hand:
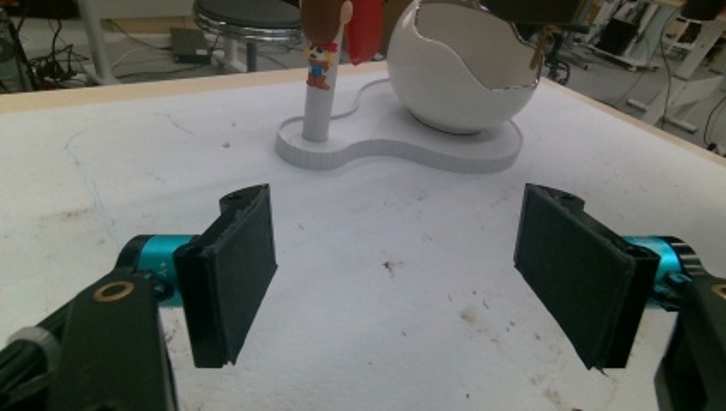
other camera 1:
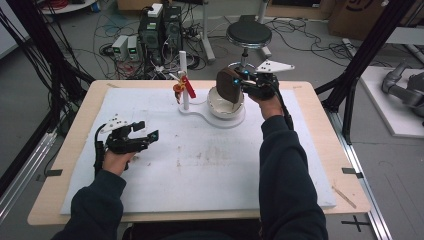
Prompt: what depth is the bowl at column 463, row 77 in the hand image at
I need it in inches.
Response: 11.1 in

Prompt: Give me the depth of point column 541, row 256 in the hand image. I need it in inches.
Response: 3.6 in

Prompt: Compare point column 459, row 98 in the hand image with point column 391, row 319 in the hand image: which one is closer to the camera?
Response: point column 391, row 319 in the hand image

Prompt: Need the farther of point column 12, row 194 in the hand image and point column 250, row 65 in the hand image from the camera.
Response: point column 250, row 65 in the hand image

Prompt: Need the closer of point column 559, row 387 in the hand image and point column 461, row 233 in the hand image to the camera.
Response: point column 559, row 387 in the hand image

